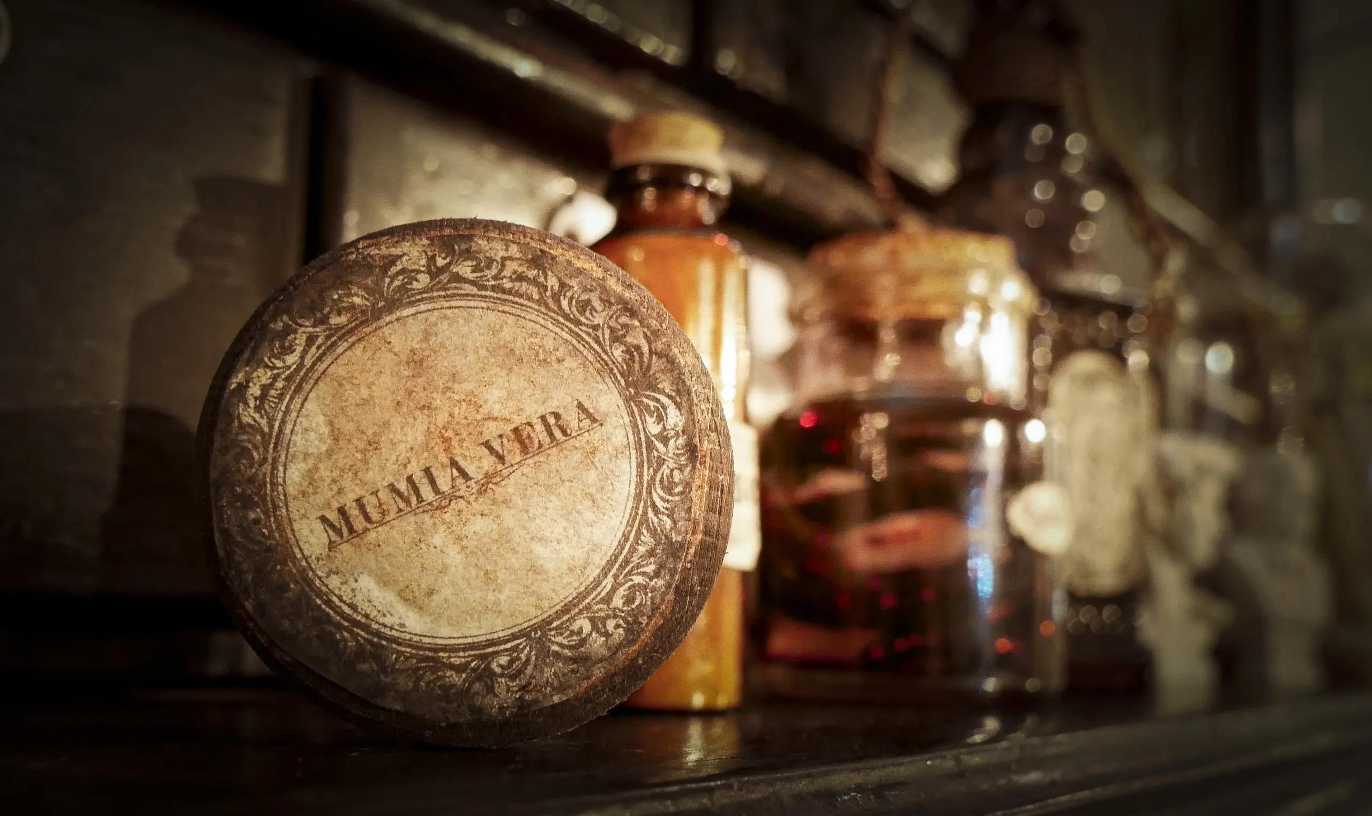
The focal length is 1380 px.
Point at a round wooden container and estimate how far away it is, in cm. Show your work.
Location: (464, 480)
Opposite edges: (225, 357), (699, 604)
Size in pixels = √((699 - 225)² + (604 - 357)²) = 534 px
Physical size ≈ 9.7 cm
Depth = focal length · physical size / size in pixels = 1380 · 9.7 / 534 = 25.1 cm
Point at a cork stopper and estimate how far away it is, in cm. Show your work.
Location: (919, 273)
Opposite edges: (810, 260), (1027, 276)
Size in pixels = √((1027 - 810)² + (276 - 260)²) = 218 px
Physical size ≈ 5.7 cm
Depth = focal length · physical size / size in pixels = 1380 · 5.7 / 218 = 36.1 cm
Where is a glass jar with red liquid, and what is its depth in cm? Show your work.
Location: (910, 484)
Opposite edges: (906, 698), (918, 225)
Size in pixels = √((918 - 906)² + (698 - 225)²) = 473 px
Physical size ≈ 12.3 cm
Depth = focal length · physical size / size in pixels = 1380 · 12.3 / 473 = 35.9 cm
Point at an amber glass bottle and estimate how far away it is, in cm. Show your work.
Location: (714, 319)
Opposite edges: (672, 113), (722, 709)
Size in pixels = √((722 - 672)² + (709 - 113)²) = 598 px
Physical size ≈ 13.6 cm
Depth = focal length · physical size / size in pixels = 1380 · 13.6 / 598 = 31.4 cm
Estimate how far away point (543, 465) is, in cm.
25.3
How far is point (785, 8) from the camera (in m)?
0.46
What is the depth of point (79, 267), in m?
0.31
